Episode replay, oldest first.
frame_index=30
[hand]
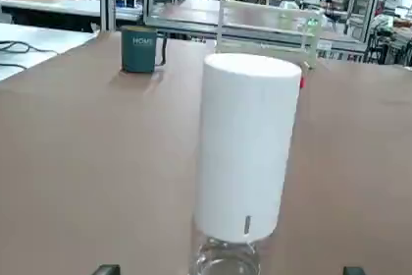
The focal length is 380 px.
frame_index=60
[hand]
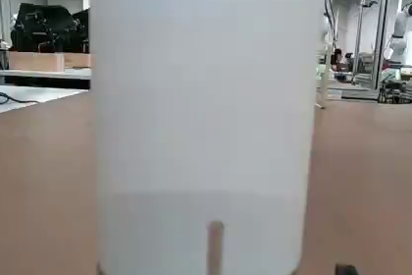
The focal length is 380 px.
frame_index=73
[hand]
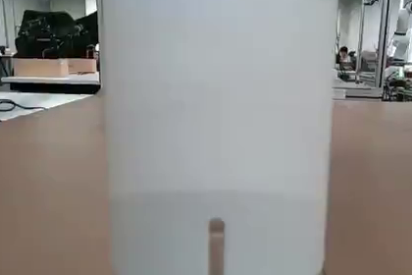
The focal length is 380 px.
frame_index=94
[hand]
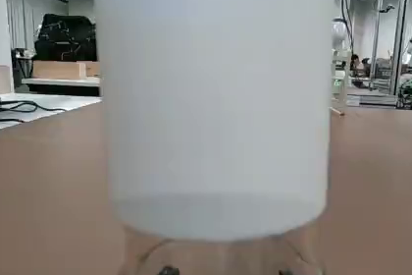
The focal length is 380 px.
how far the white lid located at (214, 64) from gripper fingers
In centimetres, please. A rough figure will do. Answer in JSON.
{"estimate_cm": 10}
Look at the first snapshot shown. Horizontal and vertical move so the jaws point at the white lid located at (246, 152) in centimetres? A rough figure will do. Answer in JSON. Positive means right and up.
{"right_cm": 0, "up_cm": 4}
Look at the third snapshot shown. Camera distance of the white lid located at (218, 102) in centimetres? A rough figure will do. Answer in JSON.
{"estimate_cm": 9}
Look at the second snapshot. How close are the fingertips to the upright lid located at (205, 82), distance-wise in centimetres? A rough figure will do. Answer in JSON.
{"estimate_cm": 9}
